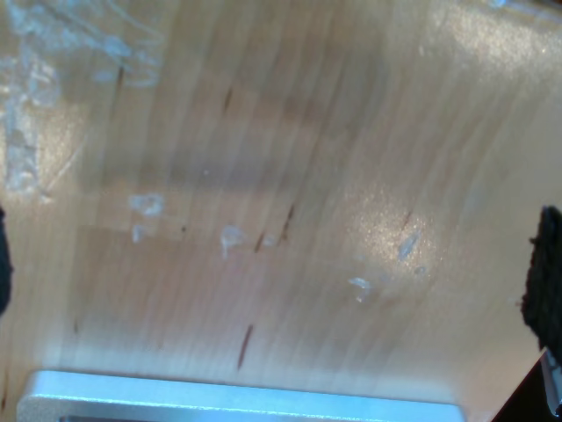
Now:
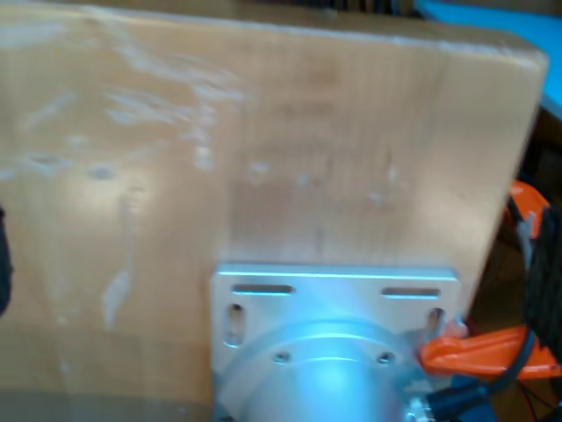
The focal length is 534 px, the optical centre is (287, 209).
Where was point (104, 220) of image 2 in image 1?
out of view
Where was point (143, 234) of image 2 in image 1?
out of view
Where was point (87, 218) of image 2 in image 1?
out of view
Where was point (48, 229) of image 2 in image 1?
out of view
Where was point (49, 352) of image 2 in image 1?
out of view
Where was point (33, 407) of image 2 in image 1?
out of view
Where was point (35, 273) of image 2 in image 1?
out of view
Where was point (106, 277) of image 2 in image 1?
out of view
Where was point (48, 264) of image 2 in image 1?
out of view
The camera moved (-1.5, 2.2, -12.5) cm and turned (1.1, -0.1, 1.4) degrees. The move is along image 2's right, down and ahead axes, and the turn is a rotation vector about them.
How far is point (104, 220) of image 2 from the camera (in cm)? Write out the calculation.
In image 1: out of view, so can't triangulate
Estimated depth ≈ 26.9 cm
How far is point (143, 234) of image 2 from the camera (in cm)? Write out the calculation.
In image 1: out of view, so can't triangulate
Estimated depth ≈ 27.4 cm
